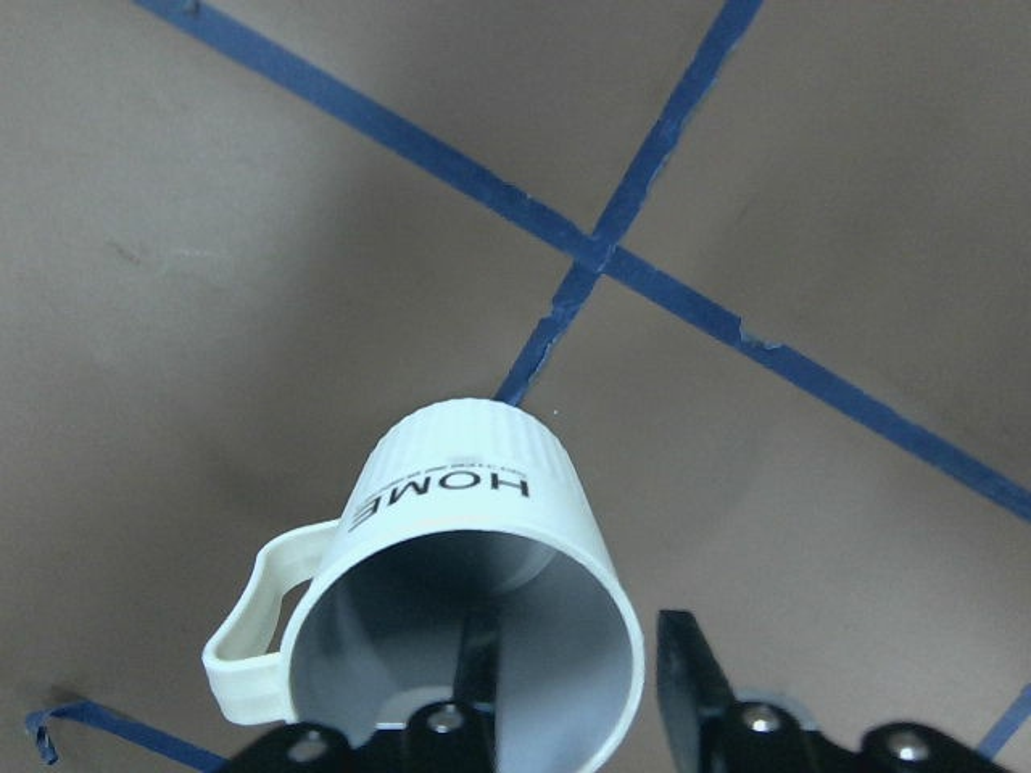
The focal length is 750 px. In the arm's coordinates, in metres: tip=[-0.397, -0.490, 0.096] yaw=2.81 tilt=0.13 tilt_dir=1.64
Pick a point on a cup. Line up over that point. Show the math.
Cup: at (467, 516)
Going straight down, the gripper lands at: (541, 485)
Offset right in the picture ≈ -0.022 m
Offset up in the picture ≈ 0.030 m (as if seen from straight overhead; perspective puts the point's pixel below the landing spot)
Picture right, in the arm's axes = (cos(yaw), sin(yaw)) = (cos(2.81), sin(2.81)) = (-0.946, 0.326)
Picture up, in the arm's axes = (-sin(yaw), cos(yaw)) = (-0.326, -0.946)
Move = offset right * picture right + offset up * picture up = -0.022 * (-0.946, 0.326) + 0.030 * (-0.326, -0.946) = (0.011, -0.036) m
Target = tip + move = (-0.397, -0.490) + (0.011, -0.036) = (-0.386, -0.526) m
Distance to move = sqrt(0.011^2 + (-0.036)^2) = 0.038 m
Lined up to begin with (within 0.02 m)? 0.038 >= 0.02, so no
